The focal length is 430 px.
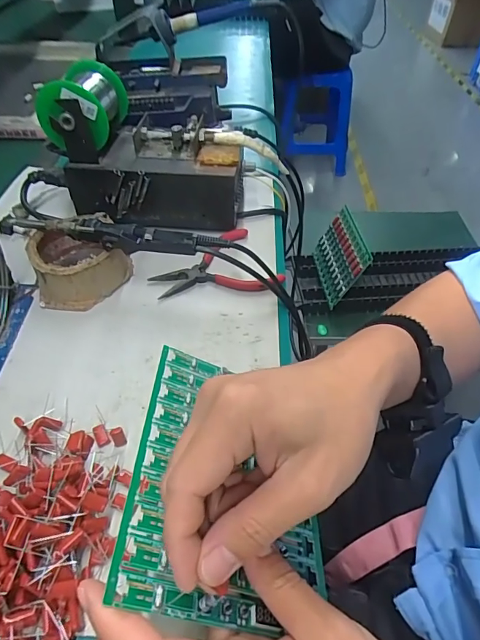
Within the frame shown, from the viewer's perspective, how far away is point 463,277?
1.146 feet

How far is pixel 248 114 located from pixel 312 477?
0.628 meters

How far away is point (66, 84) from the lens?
39.5cm

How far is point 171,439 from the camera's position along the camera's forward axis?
26.0 centimetres

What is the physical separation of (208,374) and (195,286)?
13.0cm

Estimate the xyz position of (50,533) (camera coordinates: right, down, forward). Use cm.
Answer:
(-10.6, 12.0, 24.1)

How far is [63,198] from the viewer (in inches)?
19.86

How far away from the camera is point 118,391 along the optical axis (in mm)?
340

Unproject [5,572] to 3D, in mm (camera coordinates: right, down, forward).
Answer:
(-125, 134, 228)

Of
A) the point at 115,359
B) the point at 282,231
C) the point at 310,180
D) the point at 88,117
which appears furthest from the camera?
the point at 310,180

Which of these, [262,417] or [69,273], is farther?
[69,273]

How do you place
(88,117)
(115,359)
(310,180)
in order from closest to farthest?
(115,359) < (88,117) < (310,180)

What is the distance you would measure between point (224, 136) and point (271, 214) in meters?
0.101

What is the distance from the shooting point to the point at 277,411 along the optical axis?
0.191 metres

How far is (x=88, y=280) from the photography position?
0.382 m

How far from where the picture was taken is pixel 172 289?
1.355ft

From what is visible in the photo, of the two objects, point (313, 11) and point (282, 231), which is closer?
point (282, 231)

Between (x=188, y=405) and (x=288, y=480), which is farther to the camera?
(x=188, y=405)

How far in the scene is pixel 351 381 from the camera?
0.730 ft

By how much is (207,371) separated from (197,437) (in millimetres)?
128

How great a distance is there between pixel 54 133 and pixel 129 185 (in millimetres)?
85

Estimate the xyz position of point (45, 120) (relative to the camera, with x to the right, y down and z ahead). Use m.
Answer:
(-0.189, -0.194, 0.413)

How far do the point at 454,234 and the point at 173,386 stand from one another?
946 millimetres
